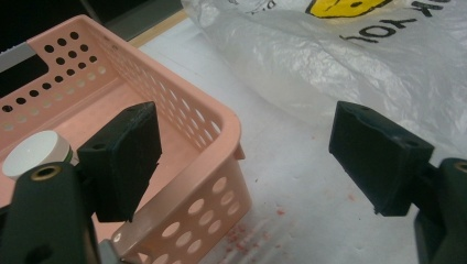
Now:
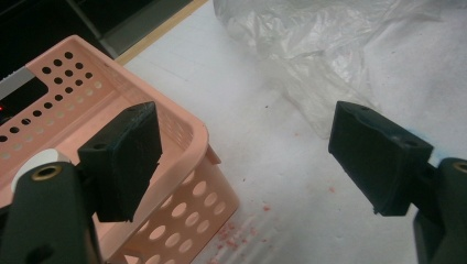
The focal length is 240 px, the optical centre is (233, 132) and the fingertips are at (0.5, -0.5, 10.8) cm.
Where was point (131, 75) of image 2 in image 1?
[147, 57]
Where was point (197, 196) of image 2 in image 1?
[216, 193]
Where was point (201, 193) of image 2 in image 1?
[219, 189]
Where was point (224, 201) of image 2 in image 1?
[238, 201]
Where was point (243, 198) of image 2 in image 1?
[256, 200]
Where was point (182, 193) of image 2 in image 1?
[202, 188]
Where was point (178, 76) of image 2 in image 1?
[188, 69]
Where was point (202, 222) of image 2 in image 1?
[214, 222]
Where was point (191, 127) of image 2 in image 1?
[218, 115]
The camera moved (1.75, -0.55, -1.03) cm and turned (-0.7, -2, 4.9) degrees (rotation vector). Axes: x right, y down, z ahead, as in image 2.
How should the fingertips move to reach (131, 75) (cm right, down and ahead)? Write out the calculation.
Same point in image 1: (147, 57)
Lens distortion: small
Corrected for the turn = (147, 57) rotated by (0.7, 2, -4.9) degrees = (150, 62)
Shift in x = 150 − 131 = 19 px
Pixels from centre = 150 − 233 = -83 px
Depth = (focal length × move right − pixels from centre × move ahead) / shift = (240 × 1.75 − (-83) × (-1.03)) / 19 = (420 − 85.49) / 19 = 334.51 / 19 = 17.6 cm
Right of the camera = (x − centre x) × depth / focal length = (131 − 233) × 17.6 / 240 = -7.5 cm
Down from the camera = (y − centre y) × depth / focal length = (75 − 132) × 17.6 / 240 = -4.2 cm
From the fingertips = (right, down, depth) − fingertips = (-7.5, -4.2, 17.6) − (0.5, -0.5, 10.8) = (-8.0, -3.7, 6.8) cm
Between the fingers? no
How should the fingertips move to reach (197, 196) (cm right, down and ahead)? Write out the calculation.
Same point in image 1: (216, 193)
Lens distortion: small
Corrected for the turn = (216, 193) rotated by (0.7, 2, -4.9) degrees = (230, 191)
Shift in x = 230 − 197 = 33 px
Pixels from centre = 230 − 233 = -3 px
Depth = (focal length × move right − pixels from centre × move ahead) / shift = (240 × 1.75 − (-3) × (-1.03)) / 33 = (420 − 3.09) / 33 = 416.91 / 33 = 12.6 cm
Right of the camera = (x − centre x) × depth / focal length = (197 − 233) × 12.6 / 240 = -1.9 cm
Down from the camera = (y − centre y) × depth / focal length = (196 − 132) × 12.6 / 240 = 3.4 cm
From the fingertips = (right, down, depth) − fingertips = (-1.9, 3.4, 12.6) − (0.5, -0.5, 10.8) = (-2.4, 3.9, 1.8) cm
Between the fingers? no
